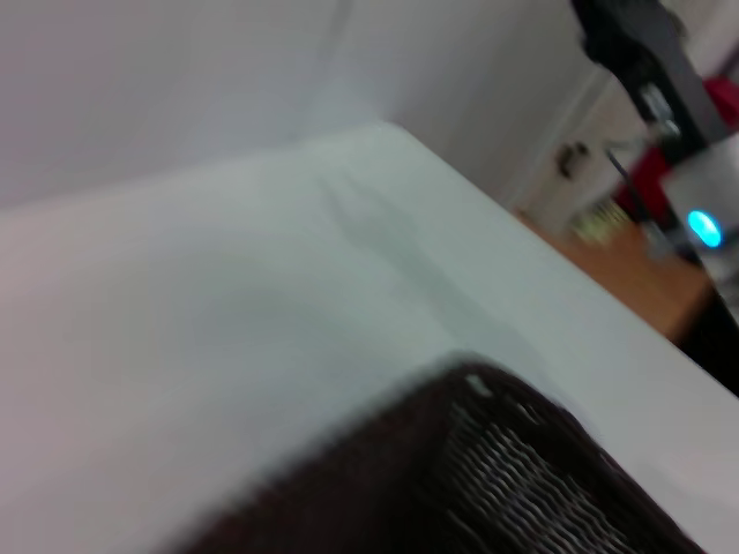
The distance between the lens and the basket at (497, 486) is 0.46 meters.
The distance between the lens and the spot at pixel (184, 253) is 0.60 meters.
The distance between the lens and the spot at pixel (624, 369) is 0.73 meters.
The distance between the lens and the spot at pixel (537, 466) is 0.45 meters.
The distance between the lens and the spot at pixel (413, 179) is 0.86 meters.
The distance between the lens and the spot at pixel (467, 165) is 1.28 meters.
